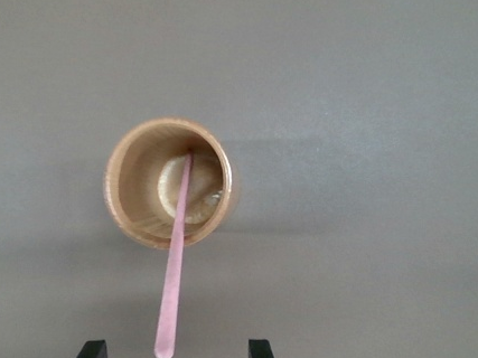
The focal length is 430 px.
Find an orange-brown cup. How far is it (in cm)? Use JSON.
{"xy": [143, 172], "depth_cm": 35.4}
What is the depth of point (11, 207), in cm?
41.7
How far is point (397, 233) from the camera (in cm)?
37.5
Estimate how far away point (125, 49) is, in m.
0.40
